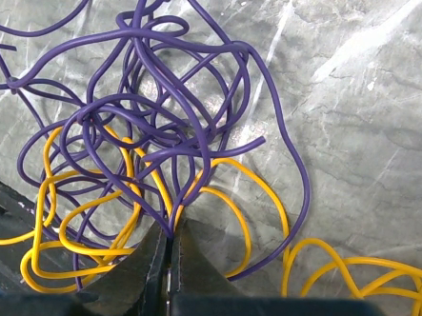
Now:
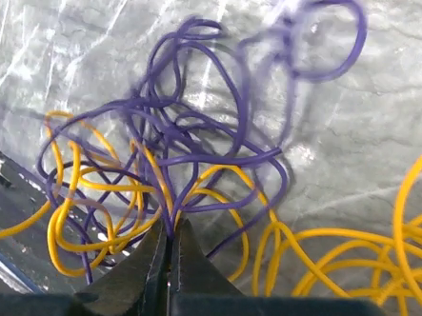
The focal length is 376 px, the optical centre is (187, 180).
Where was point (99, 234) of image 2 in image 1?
hidden
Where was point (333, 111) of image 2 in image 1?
[383, 166]
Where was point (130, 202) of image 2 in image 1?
hidden
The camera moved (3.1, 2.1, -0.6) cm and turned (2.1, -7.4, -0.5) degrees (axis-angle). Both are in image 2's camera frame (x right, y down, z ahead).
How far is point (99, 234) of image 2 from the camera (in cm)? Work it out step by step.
In image 1: hidden, so can't triangulate
Depth ≈ 17.6 cm
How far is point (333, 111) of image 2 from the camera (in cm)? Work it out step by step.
In image 1: (383, 166)
Lens distortion: small
With the camera's turn undone = (383, 166) rotated by (-2.1, 7.4, 0.5) degrees = (450, 181)
Shift in x = 450 - 333 = 117 px
Pixels from centre = 450 - 187 = 263 px
Depth = (focal length × move right - pixels from centre × move ahead) / shift = (376 × 3.1 - 263 × (-0.6)) / 117 = (1165.6 - (-157.8)) / 117 = 1323.4 / 117 = 11.3 cm
